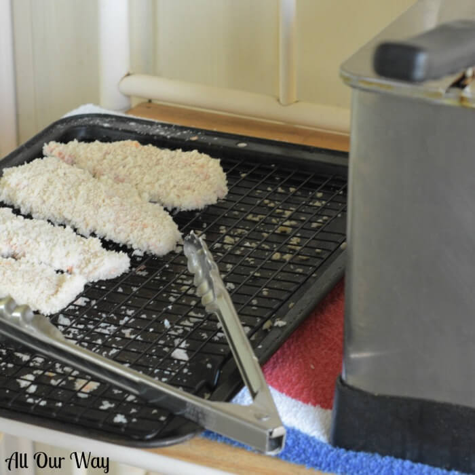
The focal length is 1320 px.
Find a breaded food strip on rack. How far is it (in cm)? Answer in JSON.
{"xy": [150, 171], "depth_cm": 142.8}
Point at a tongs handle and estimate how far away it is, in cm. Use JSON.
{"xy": [222, 310], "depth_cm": 112.7}
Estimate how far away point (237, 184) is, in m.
1.429
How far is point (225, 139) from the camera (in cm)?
150.5
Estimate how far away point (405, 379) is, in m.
1.013
